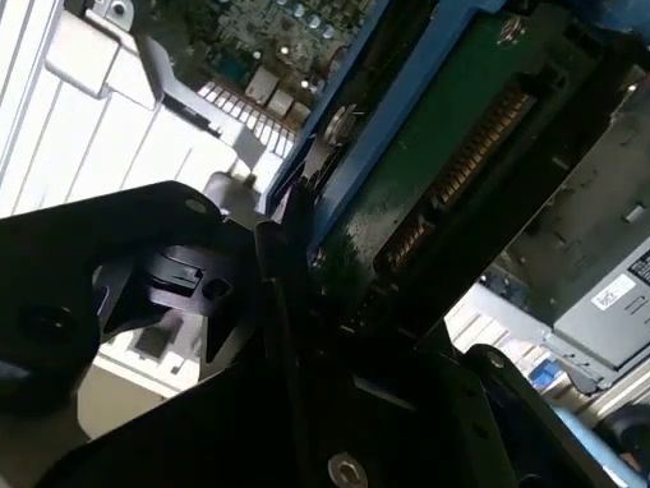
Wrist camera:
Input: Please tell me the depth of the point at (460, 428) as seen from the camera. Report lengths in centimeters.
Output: 8.5 centimeters
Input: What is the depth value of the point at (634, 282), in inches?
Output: 12.8 inches
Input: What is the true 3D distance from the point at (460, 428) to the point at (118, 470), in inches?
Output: 2.1 inches
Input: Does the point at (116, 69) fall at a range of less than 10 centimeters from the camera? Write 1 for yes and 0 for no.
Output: 0
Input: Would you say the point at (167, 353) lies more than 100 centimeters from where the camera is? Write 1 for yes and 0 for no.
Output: 0
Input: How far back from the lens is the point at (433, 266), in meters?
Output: 0.100 meters
